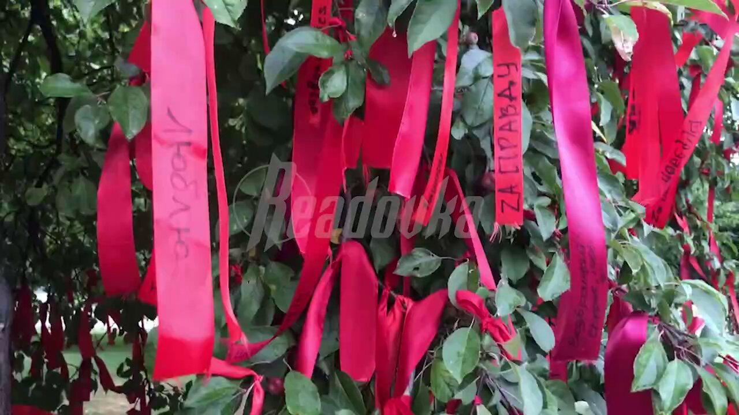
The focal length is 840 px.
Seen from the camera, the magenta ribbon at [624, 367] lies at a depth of 88 cm.
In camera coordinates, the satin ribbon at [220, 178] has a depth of 70 cm.
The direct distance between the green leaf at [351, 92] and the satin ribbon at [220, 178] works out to 17 cm.
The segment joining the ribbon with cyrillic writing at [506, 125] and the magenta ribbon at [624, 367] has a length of 31 cm.
